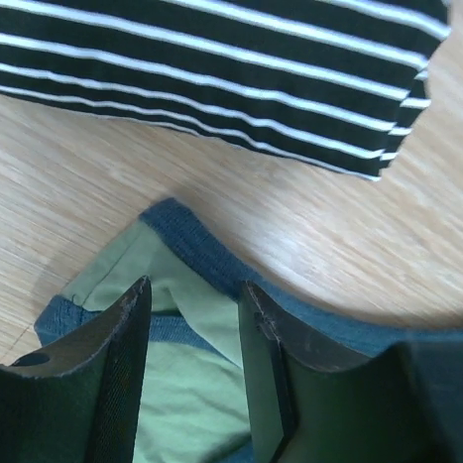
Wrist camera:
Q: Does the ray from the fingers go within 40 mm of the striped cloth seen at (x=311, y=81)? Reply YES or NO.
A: NO
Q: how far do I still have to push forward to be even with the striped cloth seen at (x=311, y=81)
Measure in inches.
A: Close to 1.0 in.
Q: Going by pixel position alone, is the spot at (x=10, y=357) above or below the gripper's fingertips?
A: In the image, the spot at (x=10, y=357) is below the gripper's fingertips.
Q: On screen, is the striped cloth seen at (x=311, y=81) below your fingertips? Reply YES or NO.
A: NO.
